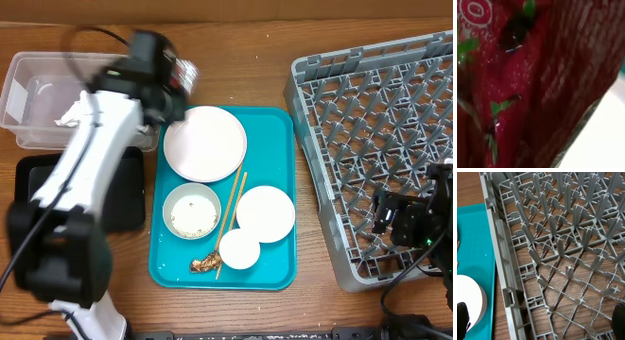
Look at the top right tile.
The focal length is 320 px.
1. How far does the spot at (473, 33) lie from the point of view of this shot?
10 centimeters
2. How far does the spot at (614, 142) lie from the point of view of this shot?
25 centimeters
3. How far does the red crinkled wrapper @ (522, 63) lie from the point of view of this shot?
10 centimeters
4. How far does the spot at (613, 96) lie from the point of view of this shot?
24 centimeters
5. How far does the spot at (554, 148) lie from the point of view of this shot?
9 centimeters
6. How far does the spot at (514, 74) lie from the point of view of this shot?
10 centimeters
